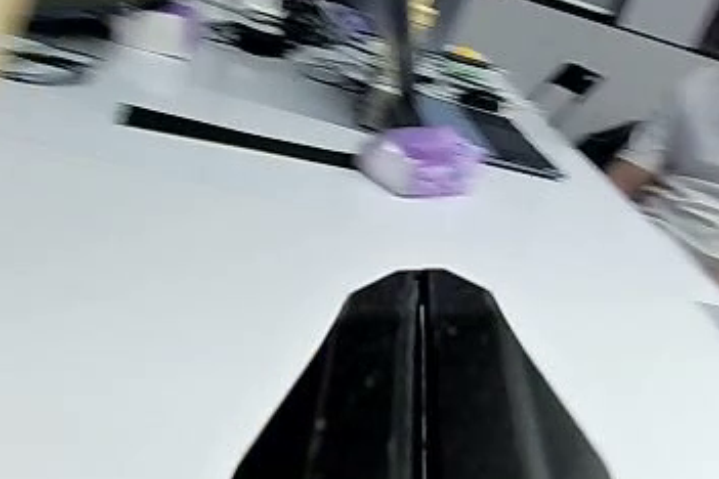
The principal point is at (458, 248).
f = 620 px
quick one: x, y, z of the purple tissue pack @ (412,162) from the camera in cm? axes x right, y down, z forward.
[-2.9, -9.9, 68.4]
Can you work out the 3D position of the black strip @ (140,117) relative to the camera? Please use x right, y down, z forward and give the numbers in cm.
[-32.3, -14.6, 67.6]
